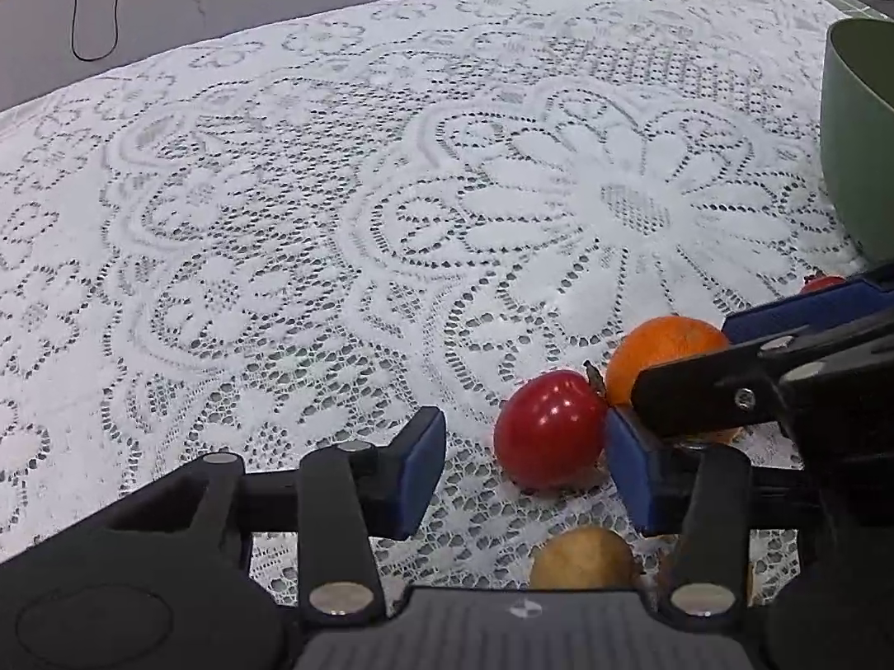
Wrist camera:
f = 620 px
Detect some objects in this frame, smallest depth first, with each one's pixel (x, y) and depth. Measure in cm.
- brown round fruit: [590, 557]; 14.0 cm
- red tomato: [549, 433]; 16.0 cm
- orange fruit: [665, 339]; 17.1 cm

